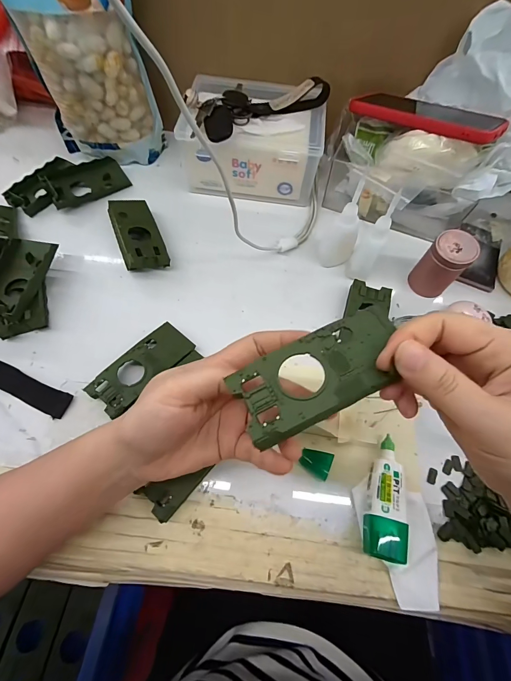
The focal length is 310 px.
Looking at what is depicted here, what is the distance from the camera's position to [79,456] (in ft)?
0.689

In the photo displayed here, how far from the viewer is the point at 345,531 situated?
273 mm

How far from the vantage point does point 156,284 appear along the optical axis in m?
0.379

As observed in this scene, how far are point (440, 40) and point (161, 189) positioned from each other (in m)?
0.404

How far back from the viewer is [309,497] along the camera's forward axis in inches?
11.18

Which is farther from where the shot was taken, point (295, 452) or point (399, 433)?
point (399, 433)

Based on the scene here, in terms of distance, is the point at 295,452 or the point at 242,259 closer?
the point at 295,452

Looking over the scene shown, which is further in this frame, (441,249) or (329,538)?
(441,249)

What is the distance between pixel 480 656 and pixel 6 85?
1.246 metres

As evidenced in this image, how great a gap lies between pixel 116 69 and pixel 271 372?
41.9 cm

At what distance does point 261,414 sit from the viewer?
0.170m

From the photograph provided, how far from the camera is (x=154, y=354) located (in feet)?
1.058

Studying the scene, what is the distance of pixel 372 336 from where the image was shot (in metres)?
0.185

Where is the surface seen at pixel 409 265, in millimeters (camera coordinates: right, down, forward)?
(190, -93, 389)

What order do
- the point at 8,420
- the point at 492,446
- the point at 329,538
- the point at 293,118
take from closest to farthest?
1. the point at 492,446
2. the point at 329,538
3. the point at 8,420
4. the point at 293,118

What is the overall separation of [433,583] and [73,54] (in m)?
0.635

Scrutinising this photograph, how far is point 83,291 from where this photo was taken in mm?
371

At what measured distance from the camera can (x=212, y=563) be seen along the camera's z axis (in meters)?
0.259

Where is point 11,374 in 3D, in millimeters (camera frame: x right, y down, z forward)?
(-249, 34, 321)

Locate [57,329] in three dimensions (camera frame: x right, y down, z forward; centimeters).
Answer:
(-22.0, -1.2, 35.0)

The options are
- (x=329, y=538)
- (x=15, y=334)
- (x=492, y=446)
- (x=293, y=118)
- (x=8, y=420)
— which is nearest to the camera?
(x=492, y=446)

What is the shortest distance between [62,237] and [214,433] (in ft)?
1.143

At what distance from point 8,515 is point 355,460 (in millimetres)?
271
